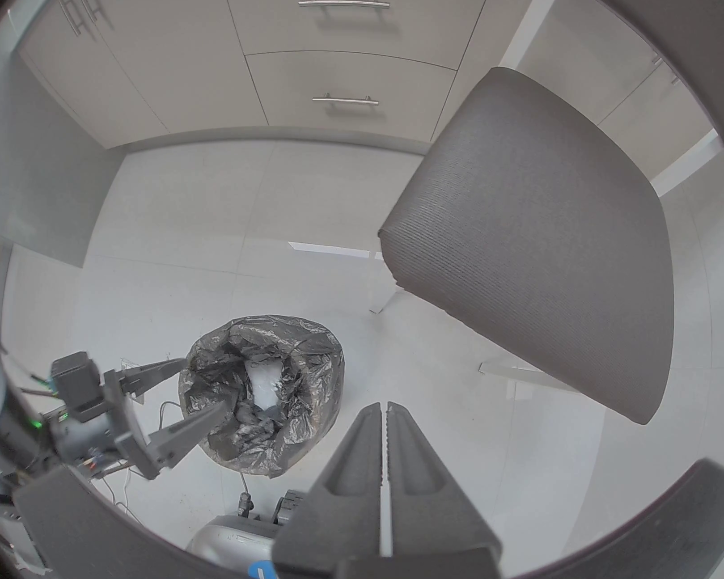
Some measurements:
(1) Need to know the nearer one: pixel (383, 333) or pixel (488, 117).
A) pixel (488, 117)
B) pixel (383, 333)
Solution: A
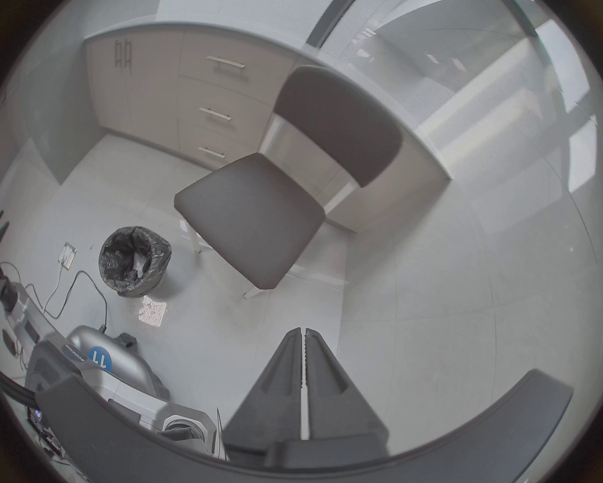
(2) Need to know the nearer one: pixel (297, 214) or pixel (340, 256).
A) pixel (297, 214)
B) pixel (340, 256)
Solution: A
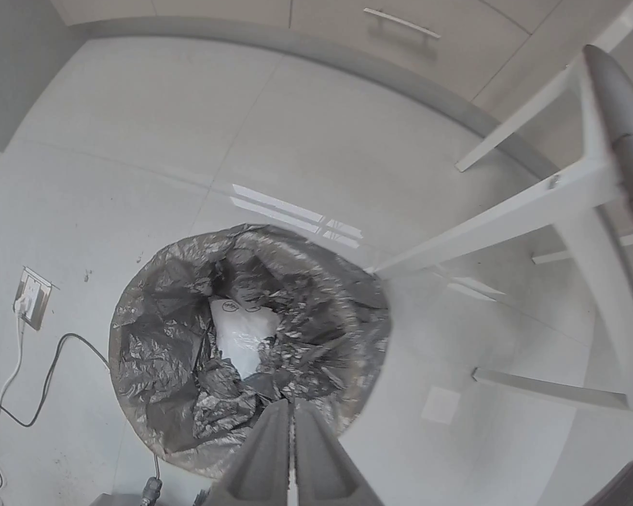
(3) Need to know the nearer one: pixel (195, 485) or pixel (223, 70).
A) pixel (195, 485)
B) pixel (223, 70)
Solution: A
